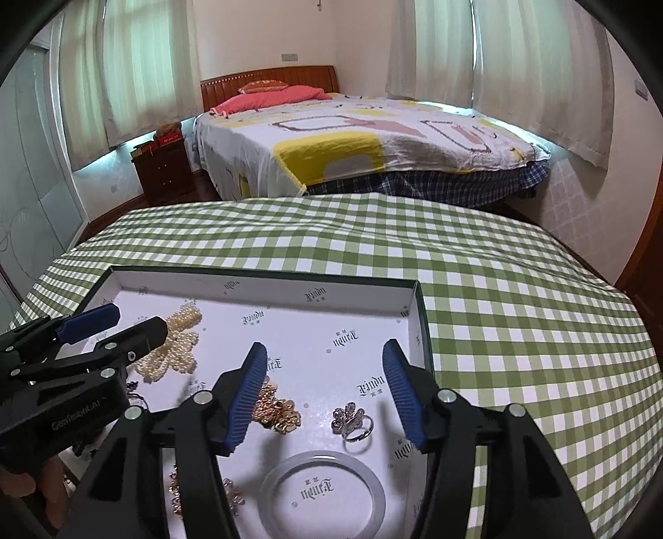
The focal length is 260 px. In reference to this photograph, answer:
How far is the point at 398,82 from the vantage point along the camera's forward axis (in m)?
1.418

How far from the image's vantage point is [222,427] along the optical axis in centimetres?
6.1

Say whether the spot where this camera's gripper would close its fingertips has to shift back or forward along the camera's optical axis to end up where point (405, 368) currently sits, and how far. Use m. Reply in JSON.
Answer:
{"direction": "back", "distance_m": 0.037}

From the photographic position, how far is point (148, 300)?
8.93 inches

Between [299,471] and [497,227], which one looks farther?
[497,227]

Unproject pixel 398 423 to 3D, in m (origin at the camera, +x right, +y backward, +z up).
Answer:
(0.047, -0.137, -0.087)

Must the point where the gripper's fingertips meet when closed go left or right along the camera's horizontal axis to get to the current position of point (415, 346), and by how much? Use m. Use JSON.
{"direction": "right", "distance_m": 0.062}

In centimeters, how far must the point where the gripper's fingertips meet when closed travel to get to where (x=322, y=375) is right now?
4.5

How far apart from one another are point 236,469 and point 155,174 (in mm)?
2184

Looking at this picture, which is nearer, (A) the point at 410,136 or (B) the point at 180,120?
(A) the point at 410,136

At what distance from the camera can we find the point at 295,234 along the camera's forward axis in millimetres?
271

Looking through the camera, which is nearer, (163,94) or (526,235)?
(526,235)

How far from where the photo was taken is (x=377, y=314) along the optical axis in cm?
20.0

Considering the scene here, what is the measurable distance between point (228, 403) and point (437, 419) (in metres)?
0.067

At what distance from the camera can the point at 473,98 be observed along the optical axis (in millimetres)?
1050

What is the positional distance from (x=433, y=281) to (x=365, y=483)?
17.8 cm

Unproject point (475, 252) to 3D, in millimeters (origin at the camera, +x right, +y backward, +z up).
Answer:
(182, -262, 38)

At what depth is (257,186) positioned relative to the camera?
1.614 ft

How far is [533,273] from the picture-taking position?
22.2 centimetres

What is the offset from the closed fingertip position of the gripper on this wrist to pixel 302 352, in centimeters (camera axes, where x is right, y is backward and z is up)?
(-1.6, -5.1, -1.2)

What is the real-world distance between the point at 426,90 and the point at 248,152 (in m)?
1.561

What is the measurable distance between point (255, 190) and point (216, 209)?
0.550ft

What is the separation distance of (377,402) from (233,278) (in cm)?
14.7

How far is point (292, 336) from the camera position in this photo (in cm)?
19.0

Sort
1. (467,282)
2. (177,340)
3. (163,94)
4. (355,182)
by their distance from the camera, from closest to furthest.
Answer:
(177,340) < (467,282) < (355,182) < (163,94)

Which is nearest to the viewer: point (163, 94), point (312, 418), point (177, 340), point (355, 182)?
point (312, 418)

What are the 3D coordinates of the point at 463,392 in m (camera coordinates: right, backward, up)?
(0.098, -0.146, -0.075)
